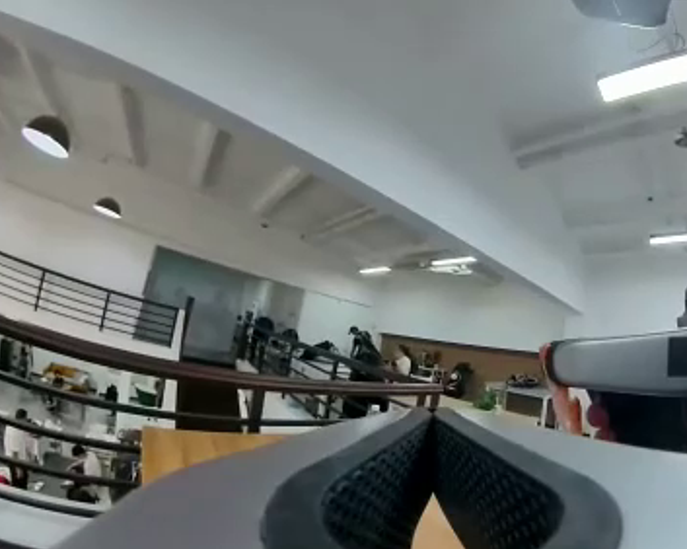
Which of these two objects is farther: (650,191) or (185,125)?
(185,125)

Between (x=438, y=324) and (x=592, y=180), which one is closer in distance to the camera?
(x=592, y=180)

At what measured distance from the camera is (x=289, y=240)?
6.45 metres

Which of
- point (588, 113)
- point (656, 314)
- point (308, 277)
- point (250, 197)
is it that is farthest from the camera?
point (308, 277)

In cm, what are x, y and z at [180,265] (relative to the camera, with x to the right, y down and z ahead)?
(-315.0, -15.3, 566.7)

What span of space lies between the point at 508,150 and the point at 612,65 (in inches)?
48.89

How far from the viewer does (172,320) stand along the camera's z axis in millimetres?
5389

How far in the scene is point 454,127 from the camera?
2002 mm

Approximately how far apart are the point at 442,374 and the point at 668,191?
468.6cm

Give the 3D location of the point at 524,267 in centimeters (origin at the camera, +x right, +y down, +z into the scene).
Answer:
(164.6, -5.8, 235.5)

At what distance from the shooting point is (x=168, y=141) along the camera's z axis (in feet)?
13.92

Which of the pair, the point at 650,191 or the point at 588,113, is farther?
the point at 650,191

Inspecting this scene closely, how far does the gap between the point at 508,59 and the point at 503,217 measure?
131.1 cm

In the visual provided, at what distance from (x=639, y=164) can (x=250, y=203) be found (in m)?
6.05

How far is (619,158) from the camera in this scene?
189.1 cm

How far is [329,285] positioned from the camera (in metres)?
6.66

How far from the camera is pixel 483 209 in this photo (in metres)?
2.10

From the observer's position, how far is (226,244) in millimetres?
5854

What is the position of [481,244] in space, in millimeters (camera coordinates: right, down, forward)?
(1021, -229, 2022)

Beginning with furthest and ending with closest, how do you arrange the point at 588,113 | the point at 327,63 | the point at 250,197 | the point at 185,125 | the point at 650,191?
the point at 250,197
the point at 185,125
the point at 650,191
the point at 588,113
the point at 327,63

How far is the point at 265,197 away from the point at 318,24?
407.2cm

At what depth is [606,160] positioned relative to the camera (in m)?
2.00

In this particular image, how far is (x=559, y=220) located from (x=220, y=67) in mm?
3712
